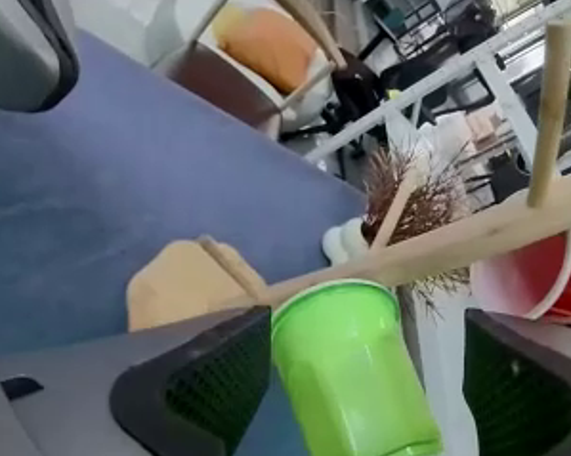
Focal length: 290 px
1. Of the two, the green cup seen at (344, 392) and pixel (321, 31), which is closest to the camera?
the green cup seen at (344, 392)
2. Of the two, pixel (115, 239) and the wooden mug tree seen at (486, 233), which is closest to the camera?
the wooden mug tree seen at (486, 233)
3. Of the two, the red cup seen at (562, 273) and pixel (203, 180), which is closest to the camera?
the red cup seen at (562, 273)
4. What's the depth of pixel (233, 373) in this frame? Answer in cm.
8.1 cm
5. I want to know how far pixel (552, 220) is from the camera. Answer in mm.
81 mm
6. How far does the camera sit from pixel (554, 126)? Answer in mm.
60 mm
